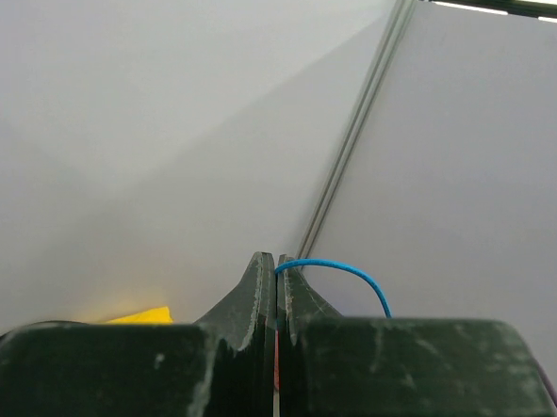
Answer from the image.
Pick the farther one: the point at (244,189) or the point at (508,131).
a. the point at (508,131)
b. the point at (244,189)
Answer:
b.
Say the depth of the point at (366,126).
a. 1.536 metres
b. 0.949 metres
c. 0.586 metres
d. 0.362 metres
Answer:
b.
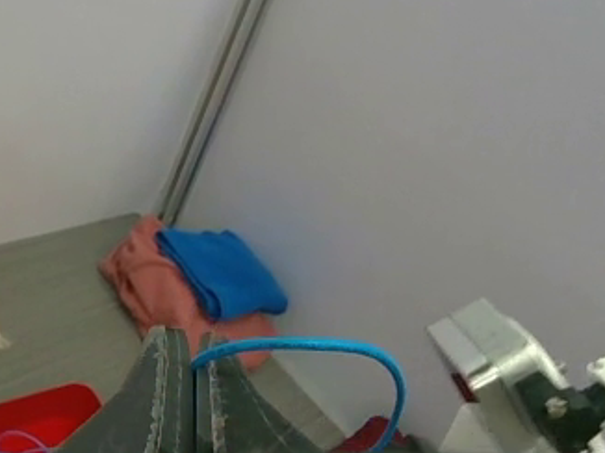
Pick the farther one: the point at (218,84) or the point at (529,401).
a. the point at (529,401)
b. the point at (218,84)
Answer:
b.
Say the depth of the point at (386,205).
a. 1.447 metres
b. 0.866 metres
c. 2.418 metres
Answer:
b.
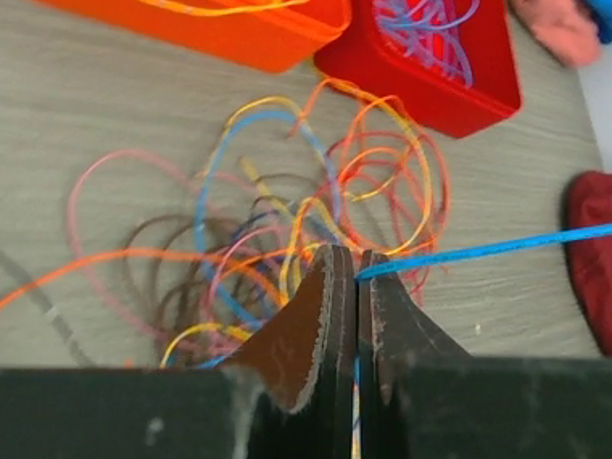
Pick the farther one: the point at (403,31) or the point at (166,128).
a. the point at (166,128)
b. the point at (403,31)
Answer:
b.
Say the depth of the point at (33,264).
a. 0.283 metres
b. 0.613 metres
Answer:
a.
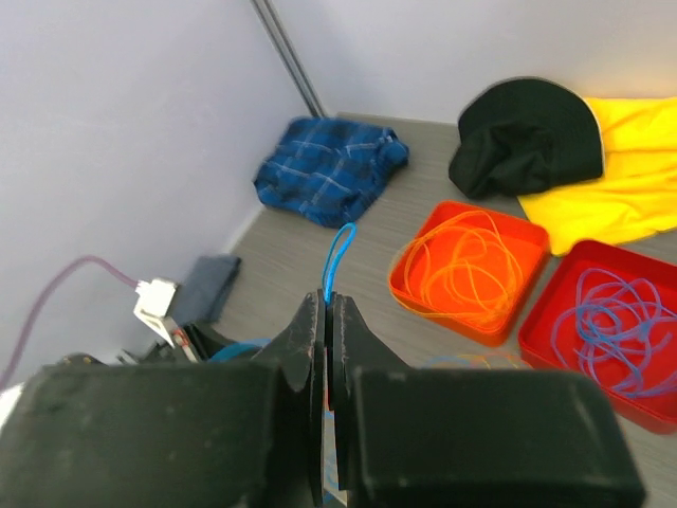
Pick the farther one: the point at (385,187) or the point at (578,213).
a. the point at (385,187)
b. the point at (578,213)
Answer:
a.
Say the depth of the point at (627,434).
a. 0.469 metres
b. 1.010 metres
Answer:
a.
